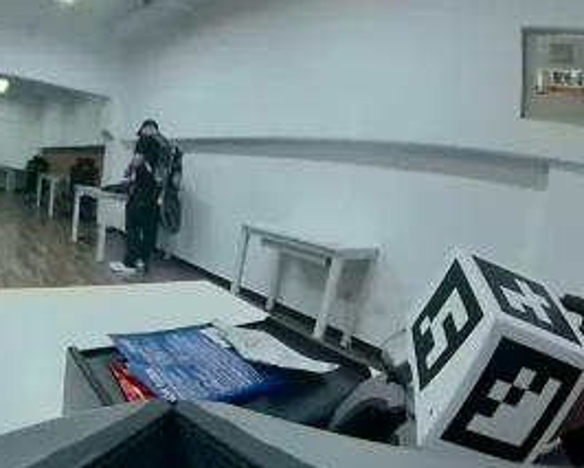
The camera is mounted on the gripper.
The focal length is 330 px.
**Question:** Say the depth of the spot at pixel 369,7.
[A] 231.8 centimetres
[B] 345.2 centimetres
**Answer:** A

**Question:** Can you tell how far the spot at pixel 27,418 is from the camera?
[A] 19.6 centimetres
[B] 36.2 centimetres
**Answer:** A

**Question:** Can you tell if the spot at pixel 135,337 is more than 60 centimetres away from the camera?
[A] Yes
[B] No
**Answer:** B

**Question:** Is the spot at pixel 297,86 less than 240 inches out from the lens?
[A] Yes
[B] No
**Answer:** A

